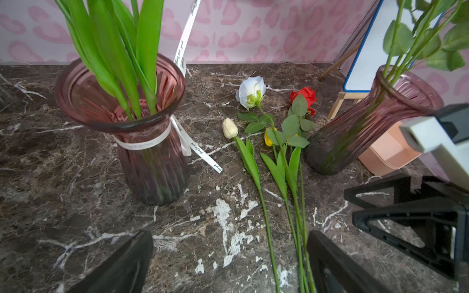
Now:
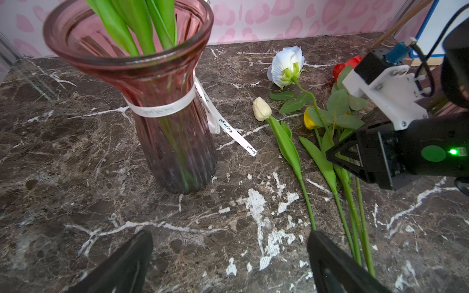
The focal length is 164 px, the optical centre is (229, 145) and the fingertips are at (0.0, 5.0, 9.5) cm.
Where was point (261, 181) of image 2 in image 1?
[227, 192]
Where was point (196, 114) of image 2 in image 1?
[170, 142]
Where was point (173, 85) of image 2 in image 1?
[154, 129]
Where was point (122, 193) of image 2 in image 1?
[98, 206]
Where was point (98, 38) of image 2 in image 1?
[94, 91]
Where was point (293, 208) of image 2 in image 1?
[252, 214]
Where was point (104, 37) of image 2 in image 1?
[99, 90]
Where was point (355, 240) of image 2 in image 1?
[298, 237]
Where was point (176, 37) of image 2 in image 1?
[157, 89]
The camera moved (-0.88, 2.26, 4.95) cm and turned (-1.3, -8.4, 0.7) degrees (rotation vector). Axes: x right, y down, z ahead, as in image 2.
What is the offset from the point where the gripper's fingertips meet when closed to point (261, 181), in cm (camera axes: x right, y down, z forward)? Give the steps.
Same point in image 1: (227, 192)
Lens distortion: small
With the camera's turn undone = (227, 192) rotated by (1.3, 8.4, -0.7) degrees = (252, 188)
Shift in x = 252 − 261 = -9 px, too small to triangulate
Depth ≈ 28.2 cm
Right of the camera ≈ 5.5 cm
Down from the camera ≈ 5.8 cm
From the fingertips = (right, down, depth) − fingertips = (5.5, 5.8, 28.2) − (0.0, 5.0, 9.5) = (5.5, 0.8, 18.7) cm
Would closing now pinch that exact spot? no
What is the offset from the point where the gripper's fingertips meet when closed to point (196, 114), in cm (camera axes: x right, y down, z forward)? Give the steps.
Same point in image 1: (170, 142)
Lens distortion: small, but non-square pixels can throw off triangulation
Depth ≈ 16.0 cm
Right of the camera ≈ -3.2 cm
Down from the camera ≈ -2.8 cm
From the fingertips = (right, down, depth) − fingertips = (-3.2, -2.8, 16.0) − (0.0, 5.0, 9.5) = (-3.2, -7.8, 6.5) cm
Would closing now pinch that exact spot? no
